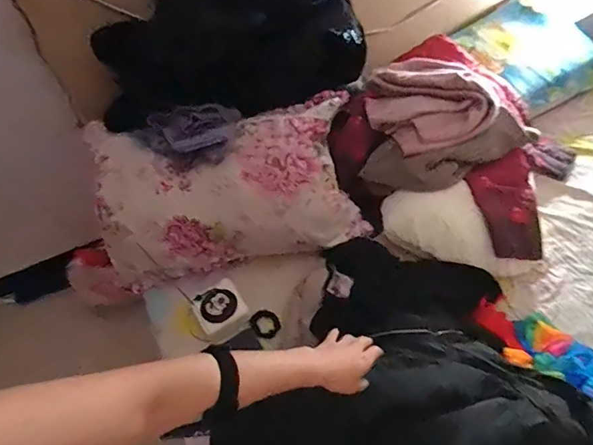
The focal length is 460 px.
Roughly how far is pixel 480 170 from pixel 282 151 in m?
0.464

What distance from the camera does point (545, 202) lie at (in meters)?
1.156

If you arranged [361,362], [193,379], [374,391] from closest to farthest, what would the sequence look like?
[193,379] < [361,362] < [374,391]

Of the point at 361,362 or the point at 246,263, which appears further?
the point at 246,263

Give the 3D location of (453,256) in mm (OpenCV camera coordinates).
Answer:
(364, 79, 1032)

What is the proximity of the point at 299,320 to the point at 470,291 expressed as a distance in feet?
1.253

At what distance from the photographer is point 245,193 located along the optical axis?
1.037m

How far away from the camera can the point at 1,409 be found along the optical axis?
10.93 inches

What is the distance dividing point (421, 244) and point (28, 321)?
1.300m

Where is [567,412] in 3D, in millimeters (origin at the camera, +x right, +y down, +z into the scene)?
(409, 287, 653)

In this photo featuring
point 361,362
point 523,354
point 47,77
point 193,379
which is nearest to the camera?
point 193,379

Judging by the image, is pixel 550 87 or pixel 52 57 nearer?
pixel 52 57

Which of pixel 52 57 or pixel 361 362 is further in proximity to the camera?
pixel 52 57

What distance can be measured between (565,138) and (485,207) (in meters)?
0.487

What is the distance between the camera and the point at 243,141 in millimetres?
1027

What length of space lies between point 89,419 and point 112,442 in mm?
29

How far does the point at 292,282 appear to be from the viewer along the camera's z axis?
1095 mm

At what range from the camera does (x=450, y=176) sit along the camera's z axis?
1.053 metres

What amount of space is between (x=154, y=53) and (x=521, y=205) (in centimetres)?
89.5

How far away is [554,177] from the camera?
47.29 inches

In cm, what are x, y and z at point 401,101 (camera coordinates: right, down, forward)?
(26.0, -29.4, 111.1)

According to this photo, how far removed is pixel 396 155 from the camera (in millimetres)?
1119

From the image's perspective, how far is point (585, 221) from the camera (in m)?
1.114
